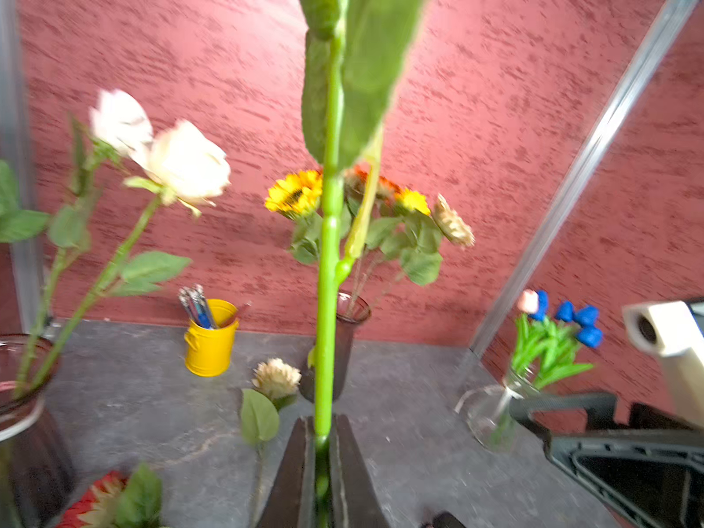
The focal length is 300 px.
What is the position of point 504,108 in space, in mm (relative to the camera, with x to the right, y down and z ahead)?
(333, -324, 697)

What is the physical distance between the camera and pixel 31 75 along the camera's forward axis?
1.341 ft

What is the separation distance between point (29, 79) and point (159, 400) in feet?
1.74

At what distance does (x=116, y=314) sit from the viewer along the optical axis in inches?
24.30

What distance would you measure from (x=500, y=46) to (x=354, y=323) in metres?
0.59

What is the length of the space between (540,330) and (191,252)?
2.500 feet

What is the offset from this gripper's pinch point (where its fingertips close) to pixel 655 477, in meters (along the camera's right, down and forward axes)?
(0.188, 0.068, 0.101)

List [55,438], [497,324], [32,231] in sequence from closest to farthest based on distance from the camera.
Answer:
[32,231], [55,438], [497,324]

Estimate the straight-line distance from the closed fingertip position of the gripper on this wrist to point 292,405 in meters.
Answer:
0.55

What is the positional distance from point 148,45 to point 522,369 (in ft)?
2.96

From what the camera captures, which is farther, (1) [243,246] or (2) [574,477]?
(1) [243,246]

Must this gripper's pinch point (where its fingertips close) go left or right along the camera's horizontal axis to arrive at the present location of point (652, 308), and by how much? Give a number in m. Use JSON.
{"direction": "right", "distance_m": 0.219}

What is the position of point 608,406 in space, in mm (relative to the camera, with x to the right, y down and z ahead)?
(206, 108, 265)

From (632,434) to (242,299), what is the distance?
675mm

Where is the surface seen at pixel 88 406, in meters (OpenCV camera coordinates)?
(-0.435, 0.221, 0.446)

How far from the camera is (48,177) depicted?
0.47 metres

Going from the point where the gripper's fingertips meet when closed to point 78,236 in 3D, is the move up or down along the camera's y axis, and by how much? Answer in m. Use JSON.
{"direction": "up", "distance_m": 0.077}

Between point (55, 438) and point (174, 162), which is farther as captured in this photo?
point (55, 438)

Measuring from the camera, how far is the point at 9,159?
420mm

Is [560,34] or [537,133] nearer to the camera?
[560,34]

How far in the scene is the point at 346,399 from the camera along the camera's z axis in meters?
0.66

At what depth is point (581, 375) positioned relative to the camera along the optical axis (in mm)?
807

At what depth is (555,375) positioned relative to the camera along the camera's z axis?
0.66 m

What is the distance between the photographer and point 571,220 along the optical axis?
0.87 meters

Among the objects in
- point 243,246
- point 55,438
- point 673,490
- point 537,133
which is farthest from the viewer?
point 537,133

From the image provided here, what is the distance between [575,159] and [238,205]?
0.86 meters

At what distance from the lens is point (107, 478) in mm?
335
